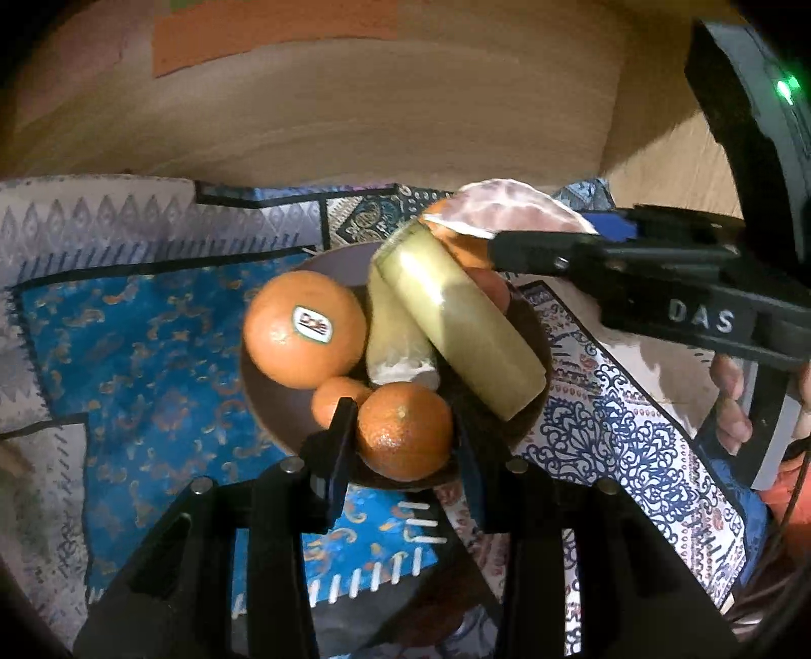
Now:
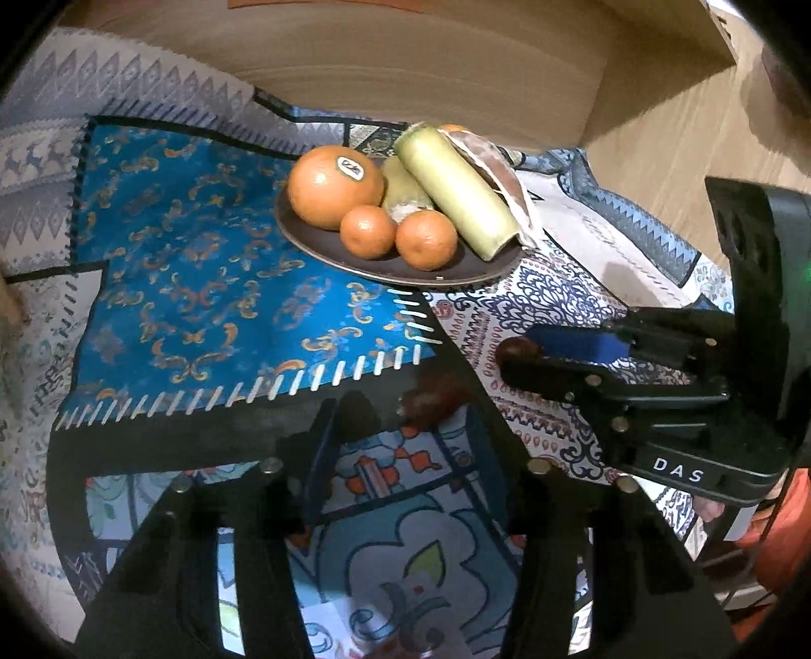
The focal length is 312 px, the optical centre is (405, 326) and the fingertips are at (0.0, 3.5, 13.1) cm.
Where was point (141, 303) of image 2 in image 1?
[127, 481]
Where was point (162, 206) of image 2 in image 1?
[125, 350]
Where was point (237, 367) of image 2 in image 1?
[236, 574]
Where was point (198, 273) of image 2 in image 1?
[174, 446]
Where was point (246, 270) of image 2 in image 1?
[222, 445]
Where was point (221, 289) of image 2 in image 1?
[201, 469]
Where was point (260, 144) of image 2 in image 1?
[218, 252]
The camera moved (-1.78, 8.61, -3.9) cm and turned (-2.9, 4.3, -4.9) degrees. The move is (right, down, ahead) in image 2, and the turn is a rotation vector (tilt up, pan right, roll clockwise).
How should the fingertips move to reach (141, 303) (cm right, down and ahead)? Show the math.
Same point in image 1: (127, 481)
Lens distortion: too large to triangulate
Estimated depth ≈ 14.1 cm
Right of the camera ≈ -16.4 cm
Down from the camera ≈ -1.4 cm
From the fingertips = (right, down, depth) − fingertips = (-16.4, -1.4, 14.1) − (0.0, 3.5, 13.1) = (-16.4, -4.9, 1.0) cm
Would the fingertips close on that exact spot? no
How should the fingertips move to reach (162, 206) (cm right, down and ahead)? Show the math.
Same point in image 1: (125, 350)
Lens distortion: too large to triangulate
Estimated depth ≈ 17.3 cm
Right of the camera ≈ -18.8 cm
Down from the camera ≈ -9.3 cm
From the fingertips = (right, down, depth) − fingertips = (-18.8, -9.3, 17.3) − (0.0, 3.5, 13.1) = (-18.8, -12.8, 4.2) cm
Would the fingertips close on that exact spot? no
